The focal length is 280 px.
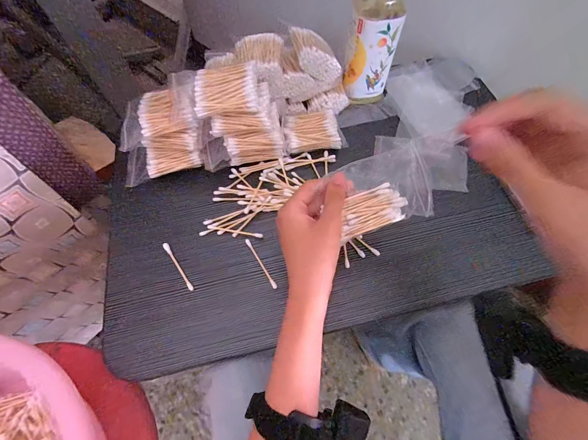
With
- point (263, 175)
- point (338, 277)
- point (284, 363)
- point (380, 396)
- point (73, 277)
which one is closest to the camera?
point (284, 363)

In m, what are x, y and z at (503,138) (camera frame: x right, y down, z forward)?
(0.122, -0.048, 0.165)

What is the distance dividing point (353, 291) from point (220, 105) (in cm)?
26.5

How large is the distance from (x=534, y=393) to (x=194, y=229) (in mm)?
398

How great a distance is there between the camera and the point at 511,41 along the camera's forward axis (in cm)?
36.3

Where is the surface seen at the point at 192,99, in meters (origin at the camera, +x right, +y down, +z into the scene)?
(-0.115, -0.136, 0.320)

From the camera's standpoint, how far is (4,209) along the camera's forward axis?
0.37m

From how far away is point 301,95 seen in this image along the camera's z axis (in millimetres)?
400

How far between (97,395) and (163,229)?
20.0 cm

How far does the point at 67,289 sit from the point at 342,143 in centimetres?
60.6

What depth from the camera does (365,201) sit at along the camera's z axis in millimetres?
283

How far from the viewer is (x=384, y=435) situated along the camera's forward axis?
2.124ft

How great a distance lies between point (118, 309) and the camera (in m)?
0.32

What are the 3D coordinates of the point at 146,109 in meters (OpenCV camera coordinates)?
(-0.175, -0.132, 0.339)

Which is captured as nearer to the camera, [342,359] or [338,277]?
[338,277]

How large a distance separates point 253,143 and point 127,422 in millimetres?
354

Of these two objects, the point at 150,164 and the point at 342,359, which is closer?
the point at 150,164

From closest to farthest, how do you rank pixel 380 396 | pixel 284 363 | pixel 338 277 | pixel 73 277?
pixel 284 363
pixel 338 277
pixel 73 277
pixel 380 396

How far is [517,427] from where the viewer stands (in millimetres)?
252

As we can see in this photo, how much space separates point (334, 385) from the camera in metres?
0.70

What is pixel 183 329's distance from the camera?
35.0cm

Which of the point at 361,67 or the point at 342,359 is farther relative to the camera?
the point at 342,359

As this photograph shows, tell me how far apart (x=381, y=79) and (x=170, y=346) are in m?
0.45
